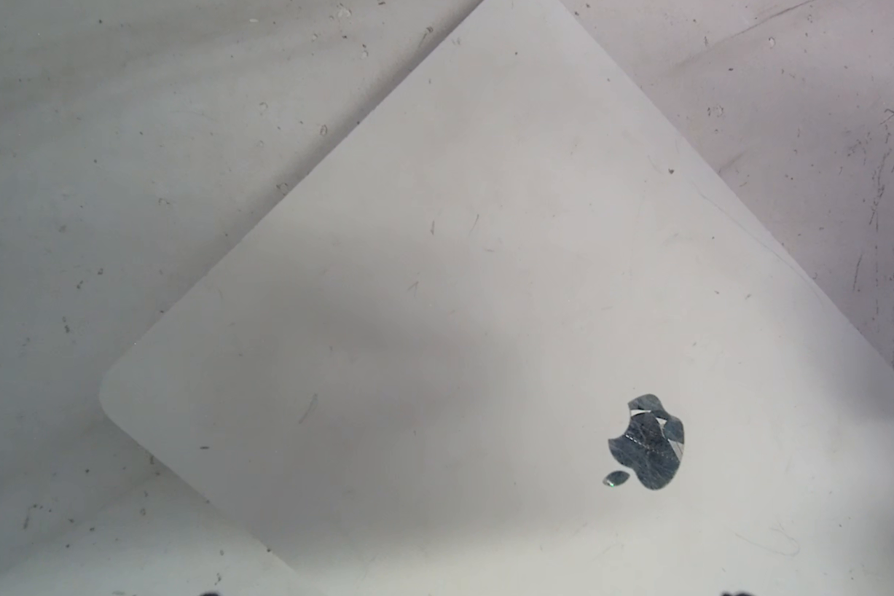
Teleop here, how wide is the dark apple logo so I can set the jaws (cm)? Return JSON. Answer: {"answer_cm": 2.5}
